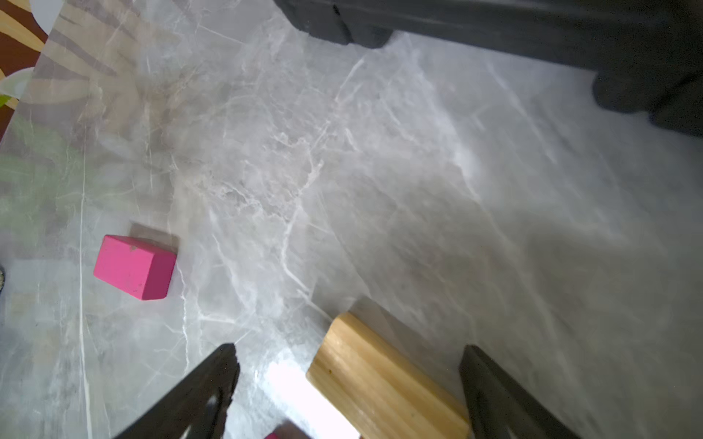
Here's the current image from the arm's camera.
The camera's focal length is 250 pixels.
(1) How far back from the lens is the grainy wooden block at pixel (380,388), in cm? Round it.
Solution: ~9 centimeters.
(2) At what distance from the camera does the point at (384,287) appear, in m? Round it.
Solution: ~0.12 meters.
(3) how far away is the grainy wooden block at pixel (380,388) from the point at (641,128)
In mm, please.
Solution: ~133 millimeters.
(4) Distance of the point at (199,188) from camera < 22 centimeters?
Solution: Yes.
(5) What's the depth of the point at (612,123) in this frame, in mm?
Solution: ~95 millimeters.
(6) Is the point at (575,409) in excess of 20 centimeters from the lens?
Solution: No.
